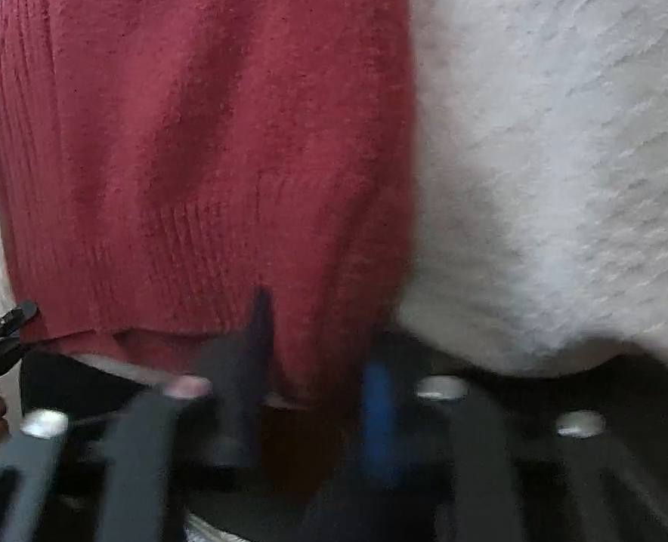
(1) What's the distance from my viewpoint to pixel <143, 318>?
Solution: about 23.3 centimetres
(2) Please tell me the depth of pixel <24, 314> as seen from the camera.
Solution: about 37.4 centimetres
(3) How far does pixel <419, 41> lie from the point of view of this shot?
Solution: about 10.3 centimetres
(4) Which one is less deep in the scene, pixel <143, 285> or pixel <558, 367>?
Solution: pixel <558, 367>
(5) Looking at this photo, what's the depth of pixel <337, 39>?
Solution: about 11.5 centimetres
